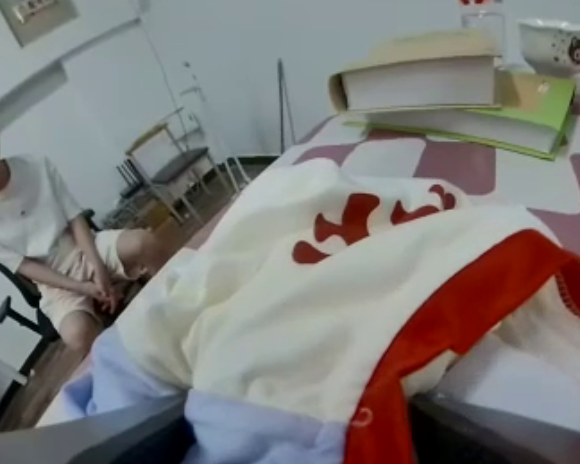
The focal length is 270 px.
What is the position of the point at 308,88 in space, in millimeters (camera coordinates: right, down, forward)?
(101, -846, 1520)

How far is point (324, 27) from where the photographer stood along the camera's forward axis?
1202 mm

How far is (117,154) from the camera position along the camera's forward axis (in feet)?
6.20

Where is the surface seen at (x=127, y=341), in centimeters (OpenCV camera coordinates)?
(-7.1, 4.5, 10.2)

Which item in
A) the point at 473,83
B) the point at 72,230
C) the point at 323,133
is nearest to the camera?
the point at 473,83

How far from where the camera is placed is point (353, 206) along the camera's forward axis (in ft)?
0.40

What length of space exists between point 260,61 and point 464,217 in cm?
180.1

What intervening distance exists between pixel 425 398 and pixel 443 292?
0.04 meters

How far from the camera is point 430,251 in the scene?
9.6cm

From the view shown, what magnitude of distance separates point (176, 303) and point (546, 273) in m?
0.15

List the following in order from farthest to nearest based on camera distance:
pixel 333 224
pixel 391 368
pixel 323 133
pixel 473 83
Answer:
pixel 323 133 → pixel 473 83 → pixel 333 224 → pixel 391 368

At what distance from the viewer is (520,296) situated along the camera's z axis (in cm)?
7.9

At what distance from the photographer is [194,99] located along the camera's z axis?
2.03 metres

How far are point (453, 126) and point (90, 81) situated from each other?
7.571 feet

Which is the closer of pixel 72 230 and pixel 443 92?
pixel 443 92

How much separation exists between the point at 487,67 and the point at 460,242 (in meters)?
0.19

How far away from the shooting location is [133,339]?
10.2cm

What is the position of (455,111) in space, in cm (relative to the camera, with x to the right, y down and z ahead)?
(14.9, -11.4, 21.6)

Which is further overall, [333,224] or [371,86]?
[371,86]

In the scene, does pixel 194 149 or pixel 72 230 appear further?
pixel 194 149

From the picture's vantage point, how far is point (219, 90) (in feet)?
6.14

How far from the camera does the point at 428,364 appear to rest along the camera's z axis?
8.2 cm

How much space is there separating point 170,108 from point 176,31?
61.4cm
